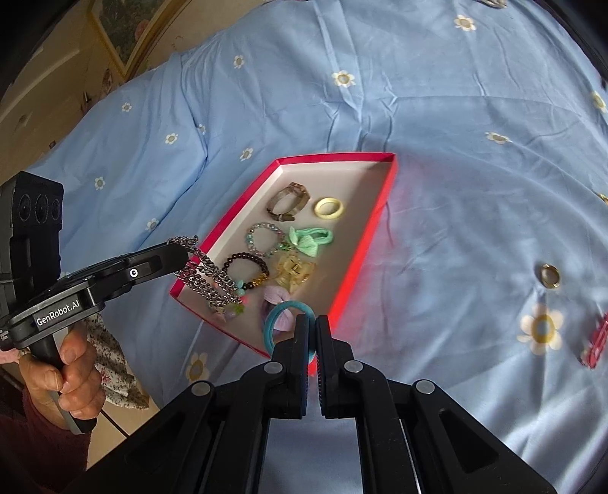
Which has the lower depth value, the surface at 505,255 or the surface at 263,74? Return JSON. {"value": "surface at 505,255"}
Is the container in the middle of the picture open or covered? It is open, with no lid on it.
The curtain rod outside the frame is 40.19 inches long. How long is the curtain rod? The curtain rod is 40.19 inches long.
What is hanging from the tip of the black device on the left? A silver metal chain
distance from camera to the amber hair clip at pixel 294,271, in millimeters? Return JSON. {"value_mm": 217}
Determine the distance from the amber hair clip at pixel 294,271 to the surface at 344,316. Answer in millimeters. Return JSON. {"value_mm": 62}
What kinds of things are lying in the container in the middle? Bracelets, bangles and small colourful accessories
